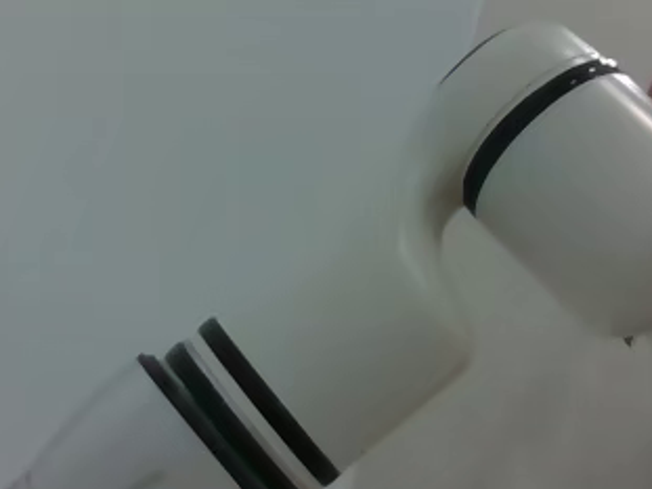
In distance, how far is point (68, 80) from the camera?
98.7cm

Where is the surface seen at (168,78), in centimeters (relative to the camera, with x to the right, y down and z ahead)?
(-12.3, -13.0, 99.1)

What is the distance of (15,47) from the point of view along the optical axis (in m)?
0.988

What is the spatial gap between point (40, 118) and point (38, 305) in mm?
146

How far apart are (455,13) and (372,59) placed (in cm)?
7.5

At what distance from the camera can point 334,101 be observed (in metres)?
0.996

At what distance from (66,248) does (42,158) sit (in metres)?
0.074

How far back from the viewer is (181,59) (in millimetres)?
993

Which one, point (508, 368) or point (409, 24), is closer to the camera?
point (409, 24)

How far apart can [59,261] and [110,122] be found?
11.5 cm

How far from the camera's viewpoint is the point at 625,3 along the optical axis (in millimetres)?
2053

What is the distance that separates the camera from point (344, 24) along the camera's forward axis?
1.004 meters

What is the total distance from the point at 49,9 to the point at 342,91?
24.0 cm

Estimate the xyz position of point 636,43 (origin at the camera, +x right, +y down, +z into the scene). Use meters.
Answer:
(0.479, -0.314, 2.043)

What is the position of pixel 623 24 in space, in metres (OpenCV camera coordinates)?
(0.461, -0.345, 2.048)

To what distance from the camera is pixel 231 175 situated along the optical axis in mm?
986

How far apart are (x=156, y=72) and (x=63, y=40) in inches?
3.05

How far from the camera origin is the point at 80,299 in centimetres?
96.9

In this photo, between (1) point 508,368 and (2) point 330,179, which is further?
(1) point 508,368

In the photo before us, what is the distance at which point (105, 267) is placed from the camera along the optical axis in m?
0.973
